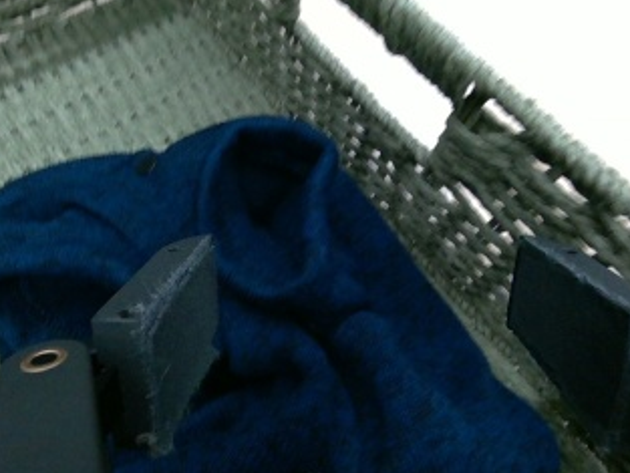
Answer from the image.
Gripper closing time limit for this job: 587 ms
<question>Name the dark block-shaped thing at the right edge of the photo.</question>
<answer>A gripper finger</answer>
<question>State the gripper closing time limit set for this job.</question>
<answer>587 ms</answer>
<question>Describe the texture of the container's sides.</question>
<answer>Woven, like wicker</answer>
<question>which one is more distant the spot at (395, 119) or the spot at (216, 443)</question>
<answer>the spot at (395, 119)</answer>
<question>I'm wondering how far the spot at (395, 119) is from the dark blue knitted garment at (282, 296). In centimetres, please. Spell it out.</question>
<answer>nine centimetres</answer>
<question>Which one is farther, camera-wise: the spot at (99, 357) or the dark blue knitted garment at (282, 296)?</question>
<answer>the dark blue knitted garment at (282, 296)</answer>
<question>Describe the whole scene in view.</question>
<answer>A dark blue piece of fabric lies crumpled inside a grey-green woven basket with a handle opening in its side. The dark jaws of a gripper reach in from the left and right edges. The area beyond the basket is bright white.</answer>
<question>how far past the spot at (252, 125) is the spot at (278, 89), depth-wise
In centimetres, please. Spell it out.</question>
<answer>six centimetres</answer>
